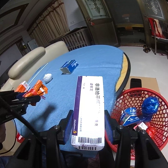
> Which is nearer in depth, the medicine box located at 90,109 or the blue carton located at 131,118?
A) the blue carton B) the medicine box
B
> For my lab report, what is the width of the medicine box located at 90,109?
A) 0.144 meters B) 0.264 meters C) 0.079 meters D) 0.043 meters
D
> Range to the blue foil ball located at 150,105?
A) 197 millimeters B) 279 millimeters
A
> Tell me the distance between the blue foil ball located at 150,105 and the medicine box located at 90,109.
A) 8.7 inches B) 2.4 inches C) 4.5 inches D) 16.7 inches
A
